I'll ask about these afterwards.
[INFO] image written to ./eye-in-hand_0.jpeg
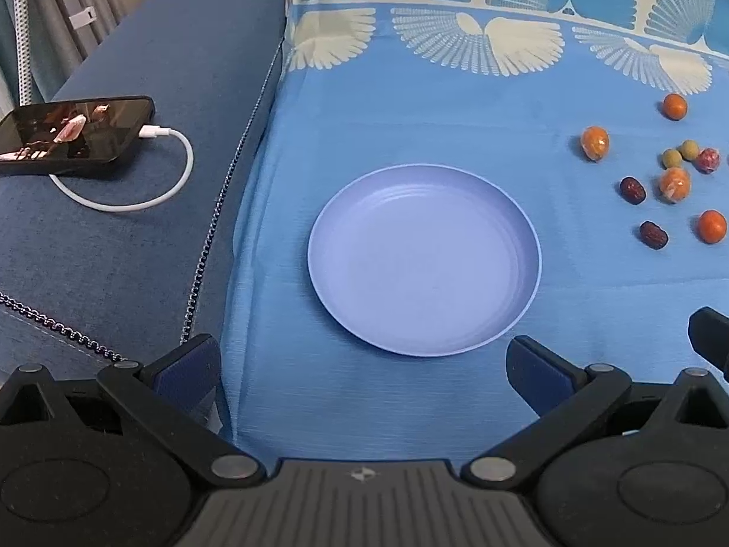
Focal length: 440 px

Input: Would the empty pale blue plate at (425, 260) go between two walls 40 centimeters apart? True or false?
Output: true
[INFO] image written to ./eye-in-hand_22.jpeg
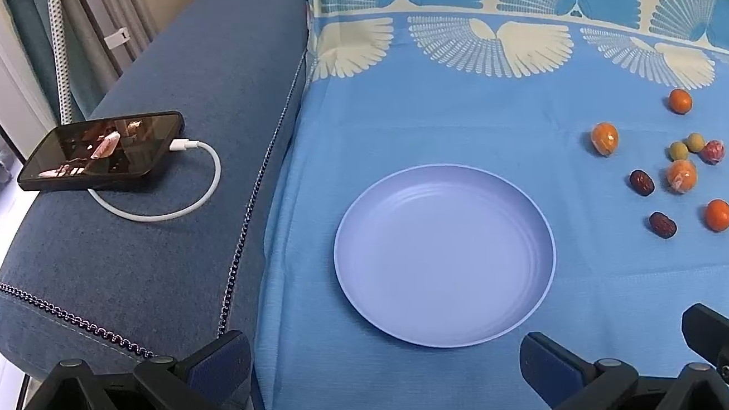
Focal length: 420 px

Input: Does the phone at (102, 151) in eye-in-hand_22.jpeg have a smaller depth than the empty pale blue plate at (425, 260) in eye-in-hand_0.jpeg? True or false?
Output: true
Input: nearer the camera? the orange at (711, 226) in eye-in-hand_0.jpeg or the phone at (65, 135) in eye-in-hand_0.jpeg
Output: phone
